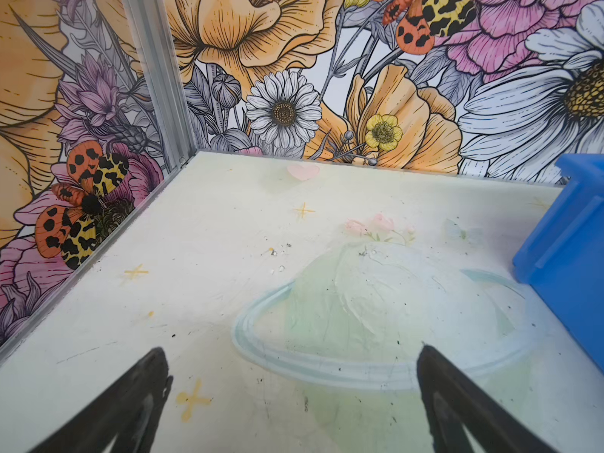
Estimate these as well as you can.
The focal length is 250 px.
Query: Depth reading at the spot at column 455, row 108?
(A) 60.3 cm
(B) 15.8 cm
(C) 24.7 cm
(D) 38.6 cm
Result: (D)
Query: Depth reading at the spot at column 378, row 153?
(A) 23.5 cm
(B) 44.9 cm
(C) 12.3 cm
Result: (B)
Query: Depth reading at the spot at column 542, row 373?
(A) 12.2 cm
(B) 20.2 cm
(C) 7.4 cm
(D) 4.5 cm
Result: (B)
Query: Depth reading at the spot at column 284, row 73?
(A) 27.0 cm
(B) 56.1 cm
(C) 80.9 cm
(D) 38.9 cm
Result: (D)
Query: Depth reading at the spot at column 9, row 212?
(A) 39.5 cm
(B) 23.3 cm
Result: (B)
